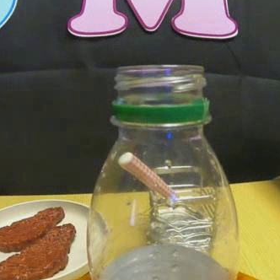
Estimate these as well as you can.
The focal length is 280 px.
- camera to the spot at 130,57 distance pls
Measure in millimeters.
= 497
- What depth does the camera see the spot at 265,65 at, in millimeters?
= 551
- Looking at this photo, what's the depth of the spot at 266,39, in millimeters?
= 542
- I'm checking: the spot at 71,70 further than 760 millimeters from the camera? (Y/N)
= N.
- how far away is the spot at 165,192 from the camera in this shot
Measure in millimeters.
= 85
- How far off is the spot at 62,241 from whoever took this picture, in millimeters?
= 318
